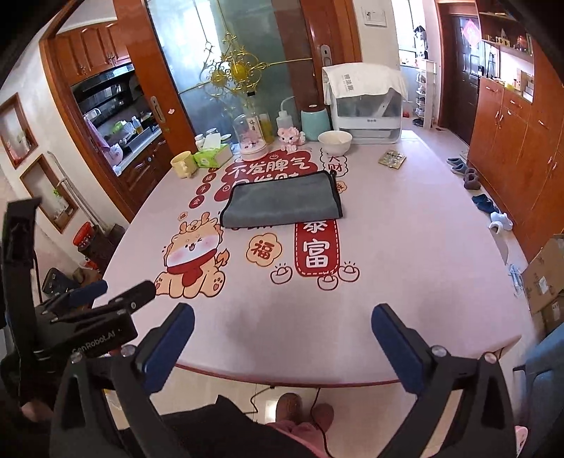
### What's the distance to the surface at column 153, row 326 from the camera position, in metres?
About 0.400 metres.

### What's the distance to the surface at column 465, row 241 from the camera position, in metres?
About 0.373 metres.

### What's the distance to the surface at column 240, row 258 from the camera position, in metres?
About 0.475 metres.

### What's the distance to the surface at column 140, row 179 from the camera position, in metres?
About 1.480 metres.

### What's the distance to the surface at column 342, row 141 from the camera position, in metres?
About 0.664 metres.

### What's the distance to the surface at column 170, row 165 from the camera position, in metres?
About 1.865 metres.

